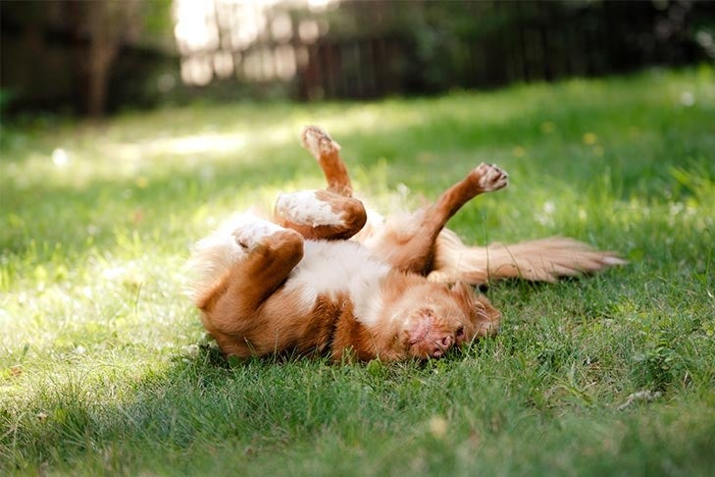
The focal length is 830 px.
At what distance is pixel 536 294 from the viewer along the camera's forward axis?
350 centimetres

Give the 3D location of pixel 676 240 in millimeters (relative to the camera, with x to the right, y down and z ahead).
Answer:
(1499, 12, 3908)

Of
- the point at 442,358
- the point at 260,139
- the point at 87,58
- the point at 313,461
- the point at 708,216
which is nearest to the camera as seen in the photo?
the point at 313,461

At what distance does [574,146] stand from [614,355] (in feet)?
12.7

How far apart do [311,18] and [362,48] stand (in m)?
0.97

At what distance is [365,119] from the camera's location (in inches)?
372

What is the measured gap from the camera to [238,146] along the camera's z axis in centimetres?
834

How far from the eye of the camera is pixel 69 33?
12453mm

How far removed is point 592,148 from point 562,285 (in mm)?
2959

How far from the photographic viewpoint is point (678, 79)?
952cm

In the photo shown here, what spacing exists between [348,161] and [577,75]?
6.22 meters

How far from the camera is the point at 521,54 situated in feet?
38.8

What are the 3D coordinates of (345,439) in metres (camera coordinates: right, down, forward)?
(-0.03, 0.56, 2.32)

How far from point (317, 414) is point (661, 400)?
102 centimetres

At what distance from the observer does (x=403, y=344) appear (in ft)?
9.53

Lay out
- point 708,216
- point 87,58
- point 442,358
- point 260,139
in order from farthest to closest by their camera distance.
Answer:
point 87,58 → point 260,139 → point 708,216 → point 442,358

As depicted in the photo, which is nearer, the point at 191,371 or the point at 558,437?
the point at 558,437

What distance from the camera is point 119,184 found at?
659cm

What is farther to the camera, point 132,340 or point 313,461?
point 132,340

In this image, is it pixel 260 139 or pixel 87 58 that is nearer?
pixel 260 139

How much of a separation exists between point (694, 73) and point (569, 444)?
351 inches

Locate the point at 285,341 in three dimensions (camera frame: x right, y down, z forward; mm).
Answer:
(-256, 366, 2971)

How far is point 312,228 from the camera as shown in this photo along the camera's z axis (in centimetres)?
337
